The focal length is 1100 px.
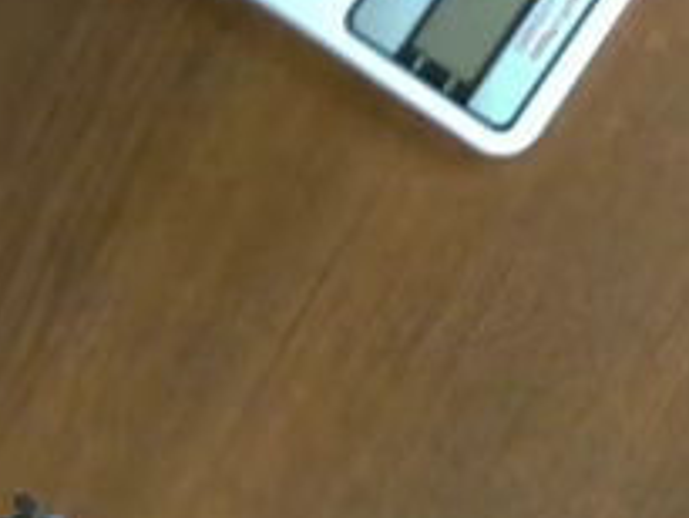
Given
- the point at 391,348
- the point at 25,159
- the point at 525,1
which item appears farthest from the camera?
the point at 25,159

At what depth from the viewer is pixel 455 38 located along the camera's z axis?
30.7 cm

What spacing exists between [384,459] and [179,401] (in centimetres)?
6.2

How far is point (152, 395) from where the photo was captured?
339mm

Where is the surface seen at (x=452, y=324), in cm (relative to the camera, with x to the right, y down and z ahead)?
(3.2, 1.9, 32.4)

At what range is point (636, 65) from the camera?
31.6 centimetres

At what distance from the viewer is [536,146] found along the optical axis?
0.32m

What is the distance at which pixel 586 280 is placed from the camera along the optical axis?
31.7cm

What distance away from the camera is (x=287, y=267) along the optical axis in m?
0.33

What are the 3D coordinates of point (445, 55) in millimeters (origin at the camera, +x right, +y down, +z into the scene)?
(29, -57, 308)

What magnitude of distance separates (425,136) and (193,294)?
0.08 meters

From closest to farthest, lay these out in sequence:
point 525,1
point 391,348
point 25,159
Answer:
1. point 525,1
2. point 391,348
3. point 25,159

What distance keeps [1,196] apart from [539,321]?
16.2cm

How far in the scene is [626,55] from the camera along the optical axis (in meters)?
0.32

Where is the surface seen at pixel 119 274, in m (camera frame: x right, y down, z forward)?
(-0.063, 0.004, 0.342)

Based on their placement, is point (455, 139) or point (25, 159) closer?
point (455, 139)

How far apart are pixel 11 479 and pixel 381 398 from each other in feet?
0.35

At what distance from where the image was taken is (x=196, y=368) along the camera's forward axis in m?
0.34

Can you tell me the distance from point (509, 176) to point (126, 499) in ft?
0.47

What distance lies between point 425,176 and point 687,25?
9.1 centimetres

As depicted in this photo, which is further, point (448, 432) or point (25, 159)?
point (25, 159)

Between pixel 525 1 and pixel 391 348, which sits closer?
pixel 525 1

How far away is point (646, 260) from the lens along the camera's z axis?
314 millimetres
